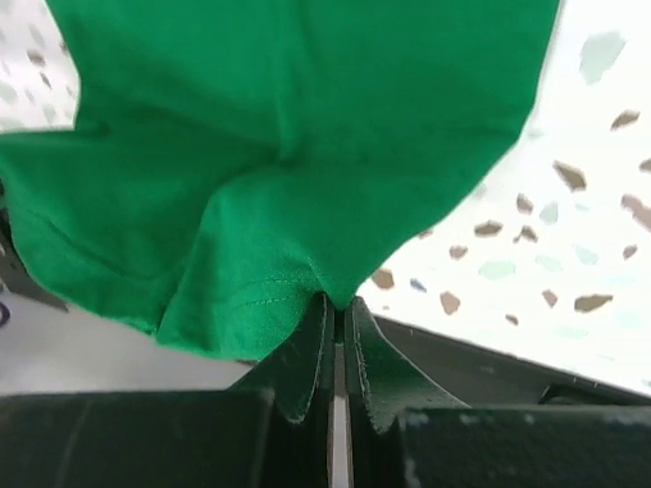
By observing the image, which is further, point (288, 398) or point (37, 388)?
point (37, 388)

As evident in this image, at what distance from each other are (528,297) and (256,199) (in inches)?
6.29

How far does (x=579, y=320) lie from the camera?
262mm

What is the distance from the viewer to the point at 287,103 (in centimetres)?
22.0

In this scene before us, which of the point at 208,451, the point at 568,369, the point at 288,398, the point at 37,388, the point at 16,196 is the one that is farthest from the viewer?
the point at 37,388

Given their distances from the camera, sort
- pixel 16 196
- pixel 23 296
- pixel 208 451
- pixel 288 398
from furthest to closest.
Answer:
pixel 23 296, pixel 16 196, pixel 288 398, pixel 208 451

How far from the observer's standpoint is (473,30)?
17.8 centimetres

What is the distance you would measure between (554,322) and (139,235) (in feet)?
0.706

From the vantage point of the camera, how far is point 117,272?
0.201 meters

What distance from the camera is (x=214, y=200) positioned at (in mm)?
196

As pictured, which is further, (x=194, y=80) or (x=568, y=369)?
(x=568, y=369)

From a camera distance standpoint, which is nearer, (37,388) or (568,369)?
(568,369)

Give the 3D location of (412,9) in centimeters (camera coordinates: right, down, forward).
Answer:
(3.1, -8.5, 18.1)

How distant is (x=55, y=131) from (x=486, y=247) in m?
0.213

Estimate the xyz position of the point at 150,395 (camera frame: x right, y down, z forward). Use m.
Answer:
(-0.012, 0.010, 0.035)

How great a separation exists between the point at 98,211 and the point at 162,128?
64 mm

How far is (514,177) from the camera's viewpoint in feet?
0.714

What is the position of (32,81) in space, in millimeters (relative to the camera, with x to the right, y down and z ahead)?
(-162, -90, 283)

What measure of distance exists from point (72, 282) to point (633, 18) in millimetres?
224

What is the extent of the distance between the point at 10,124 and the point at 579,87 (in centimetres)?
32.0

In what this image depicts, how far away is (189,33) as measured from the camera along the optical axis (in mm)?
222

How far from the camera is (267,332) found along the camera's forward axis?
0.535 feet

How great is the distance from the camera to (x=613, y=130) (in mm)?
188
